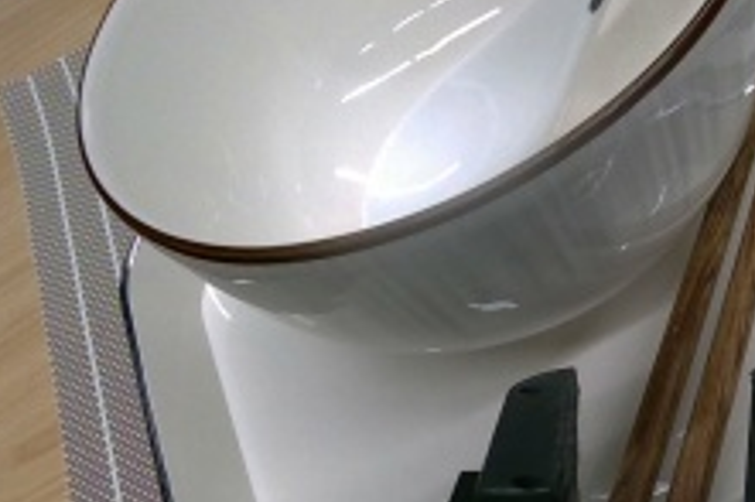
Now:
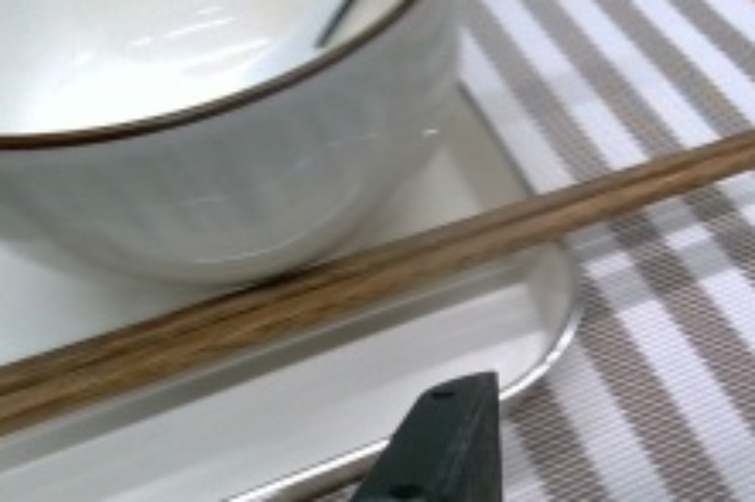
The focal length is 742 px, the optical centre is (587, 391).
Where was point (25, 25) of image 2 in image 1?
[258, 69]
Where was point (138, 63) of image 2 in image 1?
[365, 77]
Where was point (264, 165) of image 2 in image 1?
[619, 193]
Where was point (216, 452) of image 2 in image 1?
out of view
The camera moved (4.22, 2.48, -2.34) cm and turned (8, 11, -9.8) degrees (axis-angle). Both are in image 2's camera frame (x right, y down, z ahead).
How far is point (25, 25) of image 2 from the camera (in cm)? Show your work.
Match in image 1: (258, 69)
Lens distortion: small
Without the rotation = (258, 69) rotated by (-8, -11, 9.8) degrees = (152, 95)
Parallax in x = 152 - 25 = 127 px
Pixels from centre = 152 - 587 = -435 px
Depth = (focal length * move right - pixels from centre * move ahead) / parallax = (742 * 4.22 - (-435) * (-2.34)) / 127 = (3131.24 - 1017.9) / 127 = 2113.34 / 127 = 16.6 cm
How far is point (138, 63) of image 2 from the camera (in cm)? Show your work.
Match in image 1: (365, 77)
Lens distortion: small
Without the rotation = (365, 77) rotated by (-8, -11, 9.8) degrees = (267, 130)
Parallax in x = 267 - 138 = 129 px
Pixels from centre = 267 - 587 = -320 px
Depth = (focal length * move right - pixels from centre * move ahead) / parallax = (742 * 4.22 - (-320) * (-2.34)) / 129 = (3131.24 - 748.8) / 129 = 2382.44 / 129 = 18.5 cm
